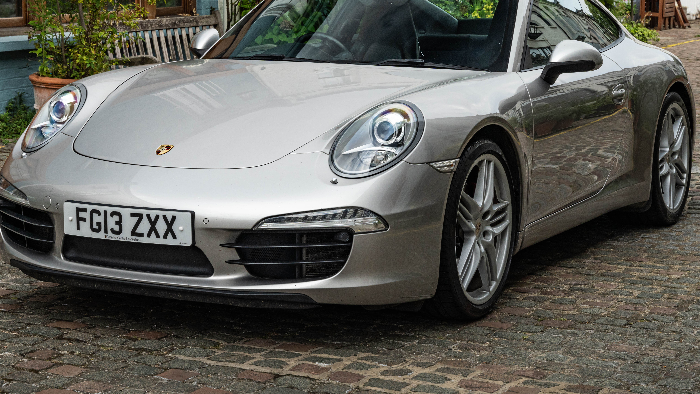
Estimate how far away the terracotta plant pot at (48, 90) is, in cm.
849.2
